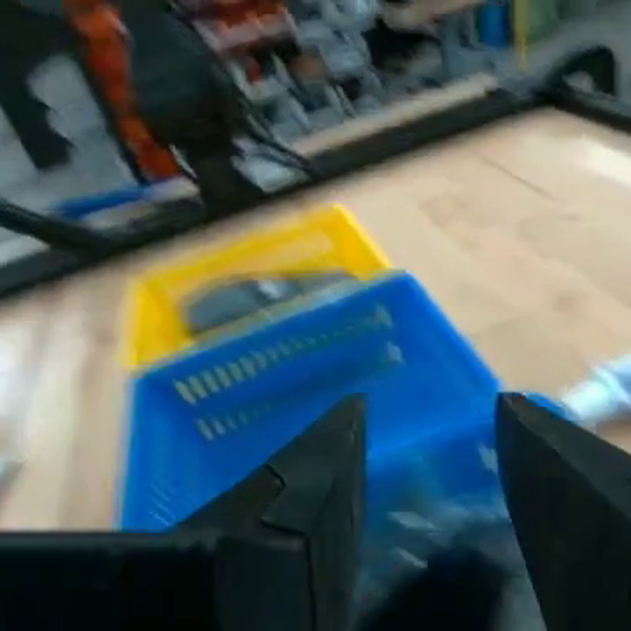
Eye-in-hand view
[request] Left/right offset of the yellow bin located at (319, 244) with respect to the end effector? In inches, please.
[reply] Best guess: 2 in to the left.
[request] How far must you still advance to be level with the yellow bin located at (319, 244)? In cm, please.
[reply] 29 cm from the fingertips.
